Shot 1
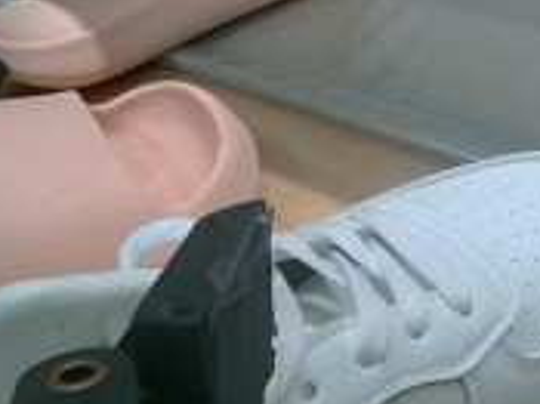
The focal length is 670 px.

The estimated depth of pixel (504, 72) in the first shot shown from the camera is 0.339 meters.
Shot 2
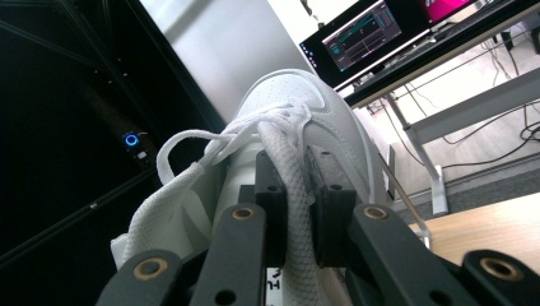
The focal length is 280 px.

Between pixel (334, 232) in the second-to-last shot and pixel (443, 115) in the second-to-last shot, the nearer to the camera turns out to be pixel (334, 232) in the second-to-last shot.
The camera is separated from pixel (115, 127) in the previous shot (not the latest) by 0.316 meters.
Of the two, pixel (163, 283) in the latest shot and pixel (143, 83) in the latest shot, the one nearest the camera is pixel (163, 283) in the latest shot.
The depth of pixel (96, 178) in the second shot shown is 1.334 meters.
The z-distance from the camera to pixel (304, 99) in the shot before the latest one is 0.347 meters.
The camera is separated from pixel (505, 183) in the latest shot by 1.332 meters.
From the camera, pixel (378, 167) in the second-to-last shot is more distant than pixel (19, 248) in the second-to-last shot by 0.081 meters.
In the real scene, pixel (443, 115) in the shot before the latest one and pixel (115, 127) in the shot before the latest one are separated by 0.153 meters, point to point.
